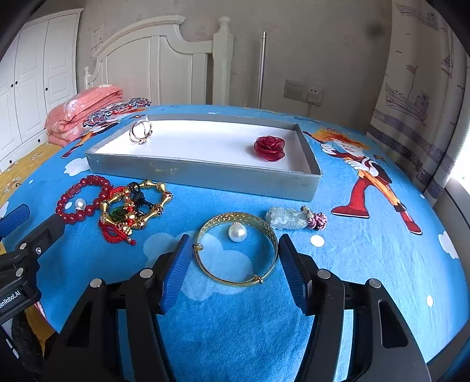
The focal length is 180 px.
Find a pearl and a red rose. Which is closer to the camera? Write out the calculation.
Pearl: at (237, 234), depth ~ 13.0 cm
Red rose: at (269, 148), depth ~ 22.7 cm
Depths: 13.0 < 22.7
Answer: pearl
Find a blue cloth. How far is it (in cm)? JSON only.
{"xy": [235, 323], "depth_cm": 8.7}
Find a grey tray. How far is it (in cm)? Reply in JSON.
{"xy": [203, 173], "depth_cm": 17.2}
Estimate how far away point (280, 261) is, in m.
0.113
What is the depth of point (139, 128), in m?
0.296
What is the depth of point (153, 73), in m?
0.827
